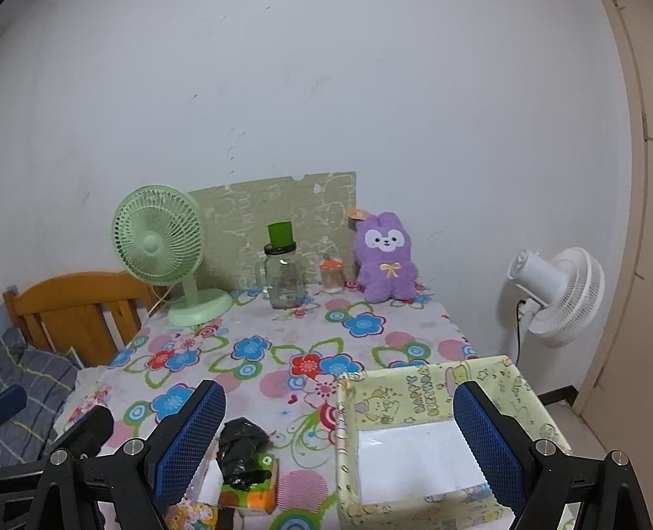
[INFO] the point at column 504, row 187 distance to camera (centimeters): 71.5
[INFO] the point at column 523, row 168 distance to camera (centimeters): 69.5
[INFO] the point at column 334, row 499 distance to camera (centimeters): 23.5
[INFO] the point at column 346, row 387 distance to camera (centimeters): 27.6
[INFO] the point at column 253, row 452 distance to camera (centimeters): 25.6
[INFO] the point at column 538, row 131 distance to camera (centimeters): 65.6
